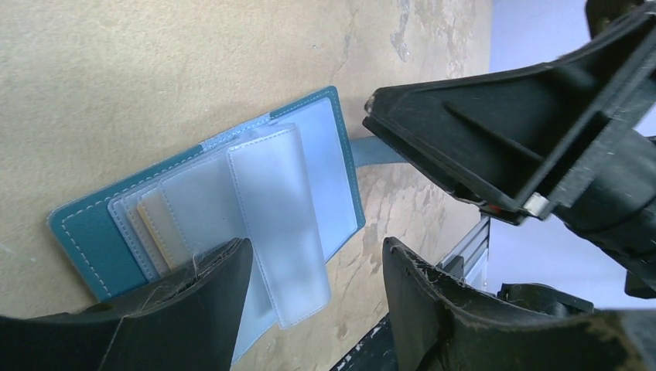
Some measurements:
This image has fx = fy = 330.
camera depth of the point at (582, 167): 14.1 cm
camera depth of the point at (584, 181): 14.3 cm
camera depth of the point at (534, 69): 14.0 cm
